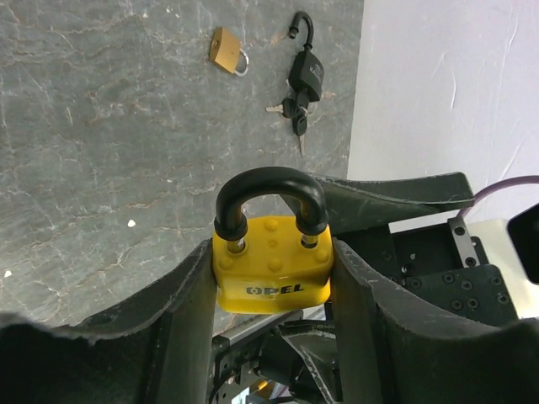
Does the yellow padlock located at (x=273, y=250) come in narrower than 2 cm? no
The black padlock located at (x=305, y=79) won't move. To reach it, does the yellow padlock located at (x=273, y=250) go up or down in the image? up
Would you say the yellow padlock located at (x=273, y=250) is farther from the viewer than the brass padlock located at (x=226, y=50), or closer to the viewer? closer
